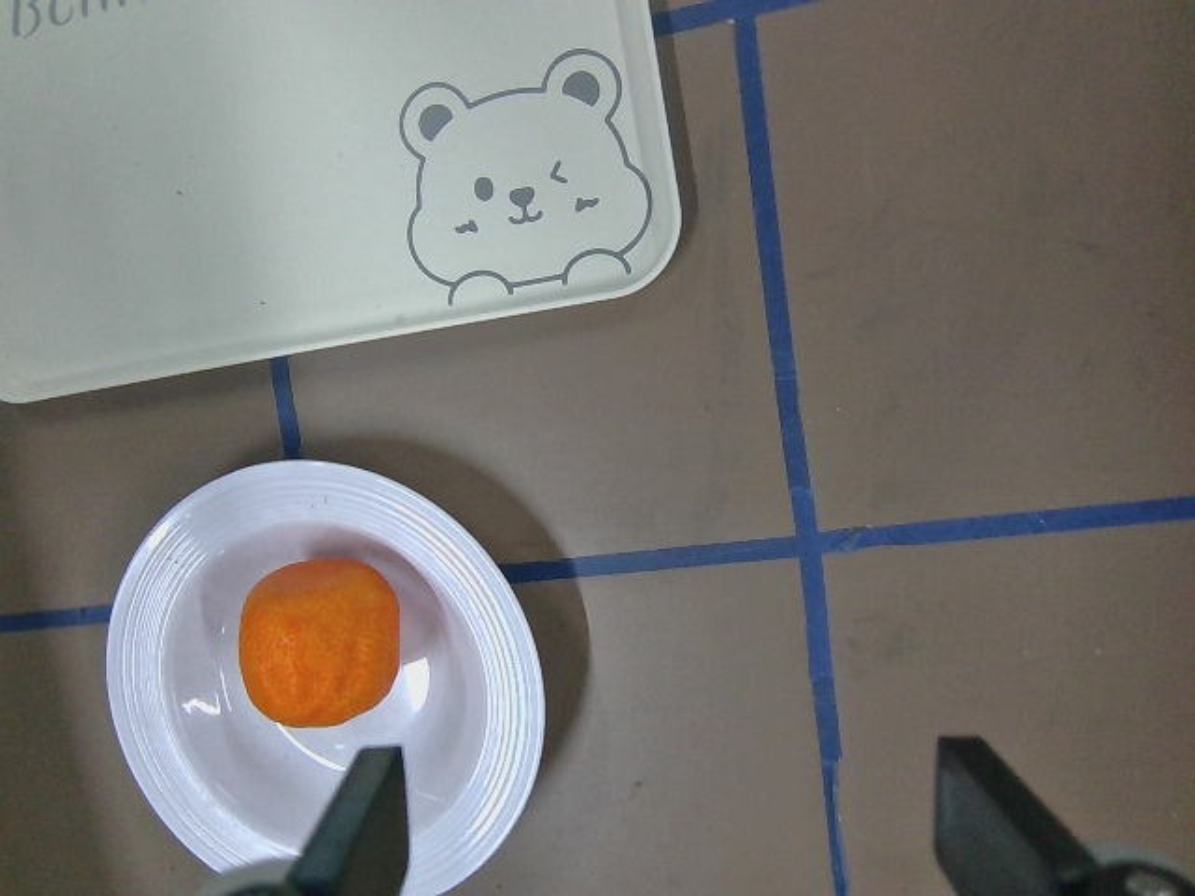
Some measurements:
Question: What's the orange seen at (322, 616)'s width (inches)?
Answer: About 2.7 inches

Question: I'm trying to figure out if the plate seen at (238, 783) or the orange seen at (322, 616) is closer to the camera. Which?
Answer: The orange

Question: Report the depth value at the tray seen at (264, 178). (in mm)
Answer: About 420 millimetres

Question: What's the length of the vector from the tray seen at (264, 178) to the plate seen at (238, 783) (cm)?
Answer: About 30.3 centimetres

